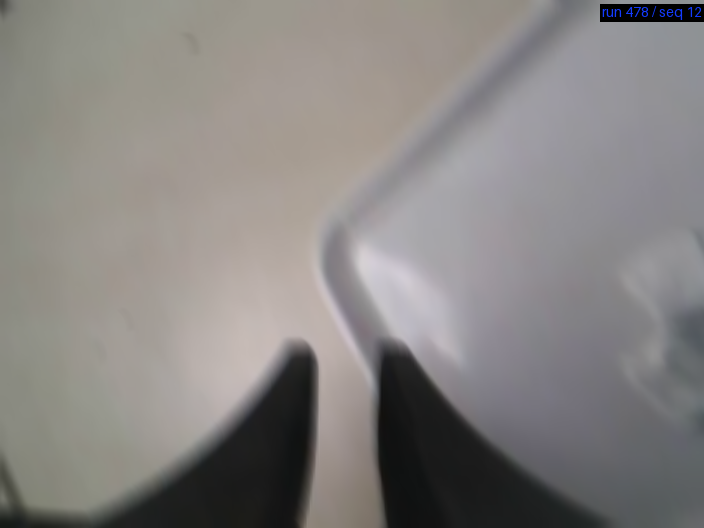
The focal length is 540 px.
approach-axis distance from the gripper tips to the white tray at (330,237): 16.6 cm
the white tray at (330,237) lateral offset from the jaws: left 0.8 cm
